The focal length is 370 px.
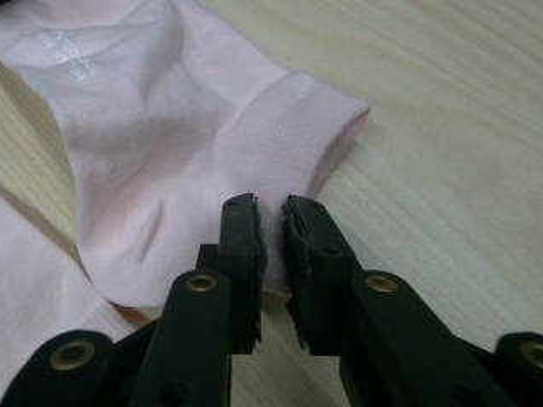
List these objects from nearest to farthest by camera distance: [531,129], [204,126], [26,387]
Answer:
[26,387], [204,126], [531,129]

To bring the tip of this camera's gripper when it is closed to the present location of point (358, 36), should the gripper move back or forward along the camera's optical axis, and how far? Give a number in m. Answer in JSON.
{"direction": "forward", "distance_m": 0.028}

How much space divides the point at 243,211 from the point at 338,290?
2.8 centimetres

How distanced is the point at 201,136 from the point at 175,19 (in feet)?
0.154

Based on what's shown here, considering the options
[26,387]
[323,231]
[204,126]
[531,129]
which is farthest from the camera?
[531,129]

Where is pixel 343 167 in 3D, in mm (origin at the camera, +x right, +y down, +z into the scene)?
(23, -12, 121)

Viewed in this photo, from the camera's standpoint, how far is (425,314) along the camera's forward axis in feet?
0.207

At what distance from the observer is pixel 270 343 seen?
10.6 centimetres

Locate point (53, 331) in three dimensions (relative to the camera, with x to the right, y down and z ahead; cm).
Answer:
(-6.2, 3.7, 10.0)

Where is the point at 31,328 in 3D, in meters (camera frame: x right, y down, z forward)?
(-0.068, 0.035, 0.098)

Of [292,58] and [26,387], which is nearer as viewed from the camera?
[26,387]

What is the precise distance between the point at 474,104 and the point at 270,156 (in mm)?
80

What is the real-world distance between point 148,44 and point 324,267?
80 millimetres

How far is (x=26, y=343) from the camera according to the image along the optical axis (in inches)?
3.83

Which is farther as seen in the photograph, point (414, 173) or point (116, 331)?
point (414, 173)

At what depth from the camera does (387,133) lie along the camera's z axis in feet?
0.420

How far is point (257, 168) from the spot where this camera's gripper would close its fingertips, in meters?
0.022

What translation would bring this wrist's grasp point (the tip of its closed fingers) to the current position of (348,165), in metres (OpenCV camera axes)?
(0.026, -0.019, 0.010)

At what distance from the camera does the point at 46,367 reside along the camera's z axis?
52 mm

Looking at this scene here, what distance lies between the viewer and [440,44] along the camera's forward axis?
14.0 cm

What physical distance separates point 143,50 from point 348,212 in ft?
0.257

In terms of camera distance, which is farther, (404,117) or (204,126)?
(404,117)

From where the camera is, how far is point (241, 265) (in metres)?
0.072

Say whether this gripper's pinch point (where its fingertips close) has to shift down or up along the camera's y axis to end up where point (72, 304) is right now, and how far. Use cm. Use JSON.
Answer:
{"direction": "down", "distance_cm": 2.3}

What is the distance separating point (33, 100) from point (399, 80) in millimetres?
134

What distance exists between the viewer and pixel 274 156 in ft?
0.322

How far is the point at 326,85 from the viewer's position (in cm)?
10.9
